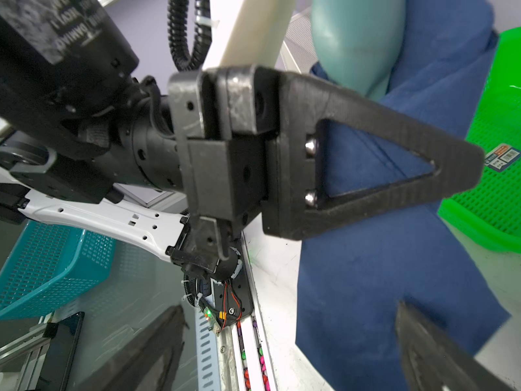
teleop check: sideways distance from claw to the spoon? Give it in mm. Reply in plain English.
Best guess: 28 millimeters to the right.
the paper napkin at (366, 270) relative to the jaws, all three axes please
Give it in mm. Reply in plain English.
39 millimeters to the right, 10 millimeters up and 14 millimeters forward to reach the paper napkin.
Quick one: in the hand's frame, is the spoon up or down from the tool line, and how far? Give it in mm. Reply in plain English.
I'd say 96 millimeters up.
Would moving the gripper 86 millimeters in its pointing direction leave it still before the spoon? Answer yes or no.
No.
